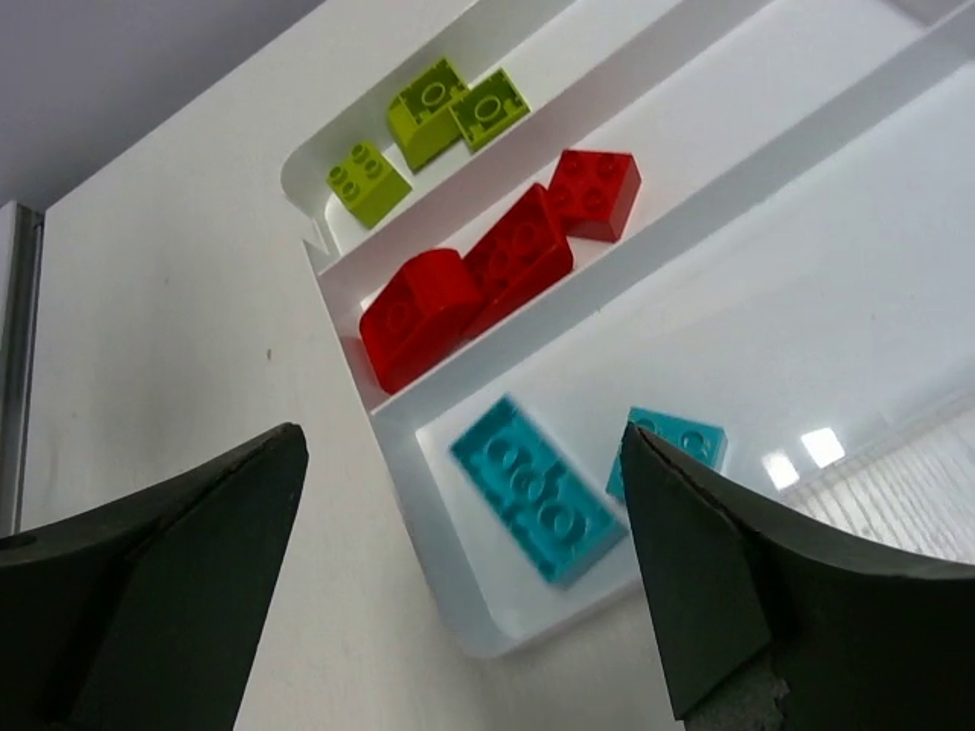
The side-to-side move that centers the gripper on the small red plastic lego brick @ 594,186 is 4.9 cm to the right.
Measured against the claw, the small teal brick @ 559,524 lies right.
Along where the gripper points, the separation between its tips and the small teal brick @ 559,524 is 0.8 cm.
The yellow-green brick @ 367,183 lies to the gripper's left.
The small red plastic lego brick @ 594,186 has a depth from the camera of 24.4 cm.
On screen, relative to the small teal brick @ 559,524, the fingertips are higher.
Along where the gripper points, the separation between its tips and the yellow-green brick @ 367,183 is 18.4 cm.
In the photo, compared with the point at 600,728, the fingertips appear higher.
